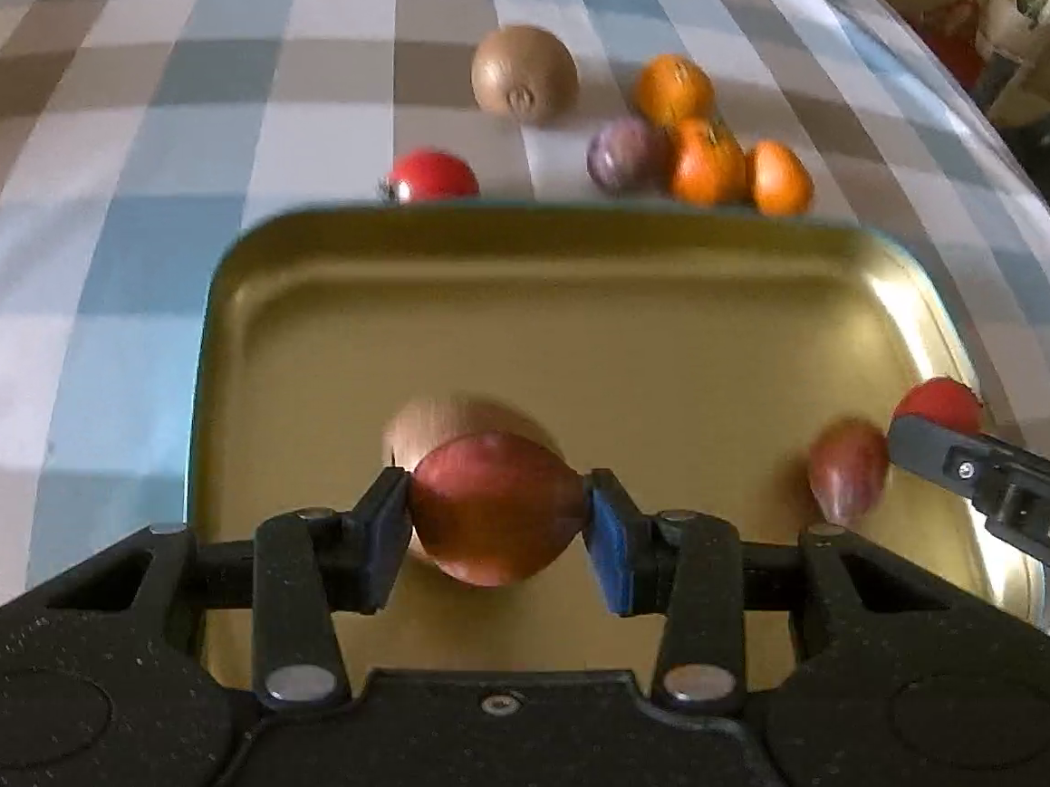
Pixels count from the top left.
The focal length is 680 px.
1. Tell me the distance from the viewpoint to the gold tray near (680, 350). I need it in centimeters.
26.1cm
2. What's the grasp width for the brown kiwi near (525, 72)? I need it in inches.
2.0in
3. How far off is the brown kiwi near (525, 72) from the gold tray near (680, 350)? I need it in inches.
5.6in
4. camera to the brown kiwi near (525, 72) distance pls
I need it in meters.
0.290m
